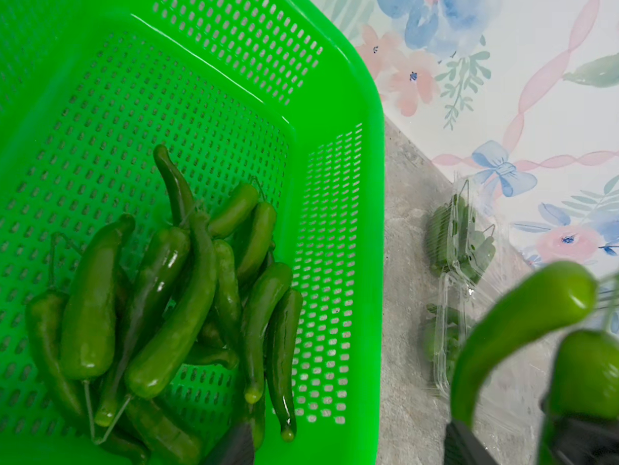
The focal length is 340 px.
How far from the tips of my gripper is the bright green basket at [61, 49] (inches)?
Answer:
roughly 11.6 in
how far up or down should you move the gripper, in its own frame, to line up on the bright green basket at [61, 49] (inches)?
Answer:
3.6 in up
